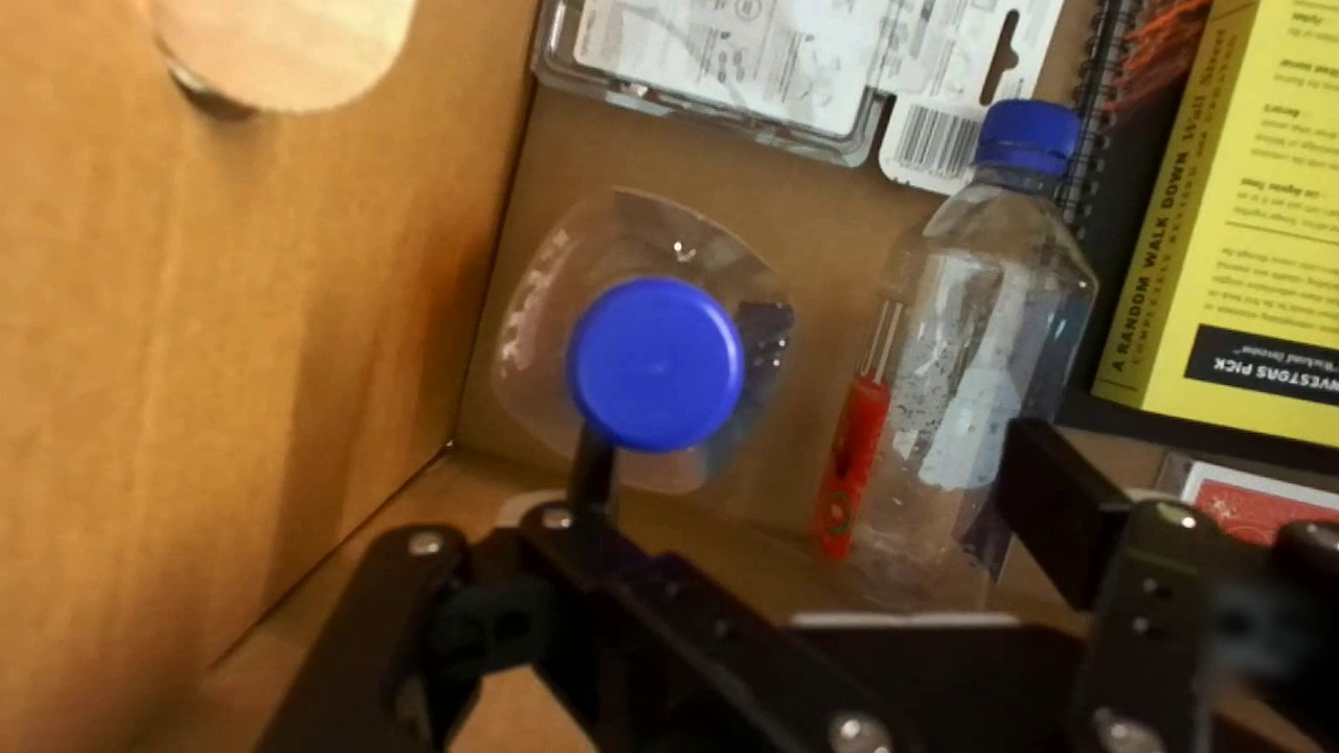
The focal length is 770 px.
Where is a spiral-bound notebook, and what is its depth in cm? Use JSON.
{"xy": [1109, 158], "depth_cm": 28.8}
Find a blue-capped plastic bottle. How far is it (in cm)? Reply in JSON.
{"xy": [988, 291], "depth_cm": 24.5}
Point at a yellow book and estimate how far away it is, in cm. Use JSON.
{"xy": [1220, 357], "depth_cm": 27.0}
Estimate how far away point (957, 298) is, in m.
0.25
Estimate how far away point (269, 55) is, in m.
0.10
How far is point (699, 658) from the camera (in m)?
0.08
